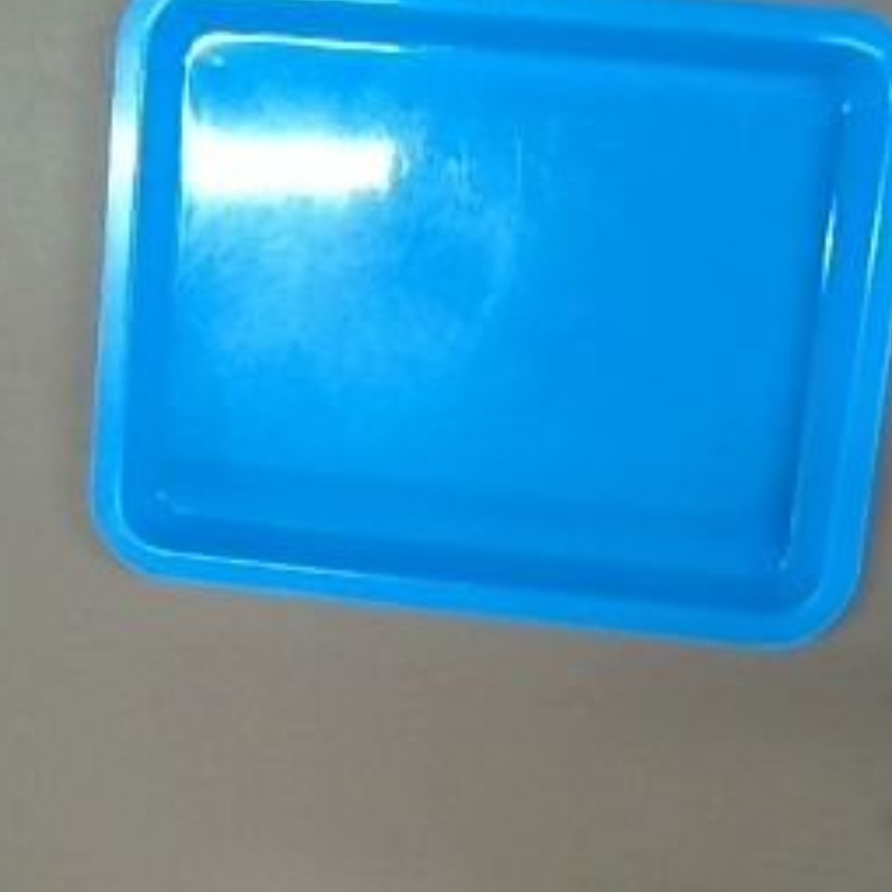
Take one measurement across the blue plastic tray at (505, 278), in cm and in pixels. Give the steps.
True span ≈ 33.3 cm
Edges: (105, 251), (891, 337)
Span in the image = √((891 - 105)² + (337 - 251)²) = 791 px
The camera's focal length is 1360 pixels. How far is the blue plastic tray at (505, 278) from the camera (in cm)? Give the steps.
Distance = focal length · true span / span in the image = 1360 · 33.3 / 791 = 57.3 cm
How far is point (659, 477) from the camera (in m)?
0.604
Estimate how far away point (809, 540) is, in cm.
58.3
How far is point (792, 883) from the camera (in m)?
0.627
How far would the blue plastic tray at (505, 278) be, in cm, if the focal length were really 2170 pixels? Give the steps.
Distance = focal length · true span / span in the image = 2170 · 33.3 / 791 = 91.4 cm
